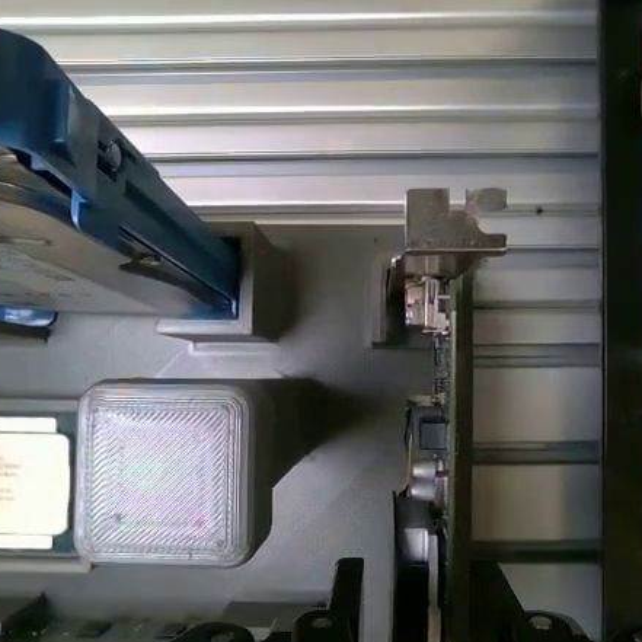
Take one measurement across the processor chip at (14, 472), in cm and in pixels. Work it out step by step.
Actual span ~ 3.8 cm
Endpoints: (14, 433), (14, 533)
Span in the image = 533 - 433 = 100 px
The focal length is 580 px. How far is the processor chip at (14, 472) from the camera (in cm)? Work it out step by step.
Distance from the camera = focal length * actual span / span in the image = 580 * 3.8 / 100 = 22.0 cm
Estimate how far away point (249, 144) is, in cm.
23.6
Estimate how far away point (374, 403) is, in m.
0.226
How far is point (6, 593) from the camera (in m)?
0.223
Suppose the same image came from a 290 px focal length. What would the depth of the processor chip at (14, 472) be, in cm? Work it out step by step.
Distance from the camera = focal length * actual span / span in the image = 290 * 3.8 / 100 = 11.0 cm
